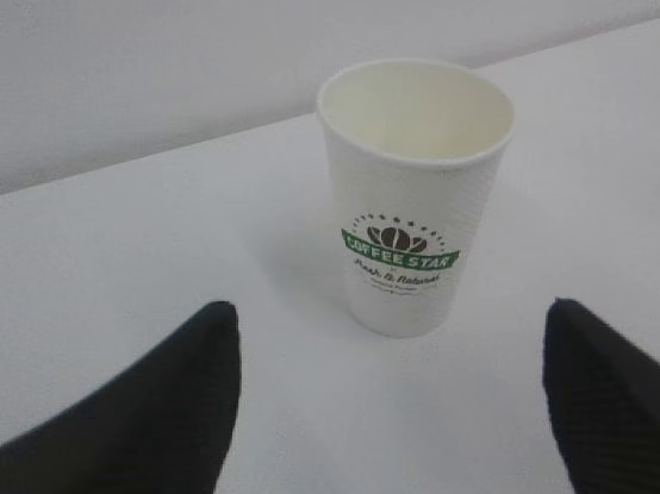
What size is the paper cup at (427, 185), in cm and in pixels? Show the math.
Physical span ≈ 12.7 cm
Endpoints: (407, 60), (448, 311)
Span in pixels = √((448 − 407)² + (311 − 60)²) = 254 px
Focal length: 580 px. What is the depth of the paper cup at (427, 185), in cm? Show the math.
Depth = focal length × physical span ÷ span in pixels = 580 × 12.7 ÷ 254 = 29.0 cm
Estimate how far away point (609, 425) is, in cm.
8.7
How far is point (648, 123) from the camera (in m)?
0.486
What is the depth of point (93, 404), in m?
0.078
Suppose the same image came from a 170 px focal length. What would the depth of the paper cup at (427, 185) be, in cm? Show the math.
Depth = focal length × physical span ÷ span in pixels = 170 × 12.7 ÷ 254 = 8.5 cm
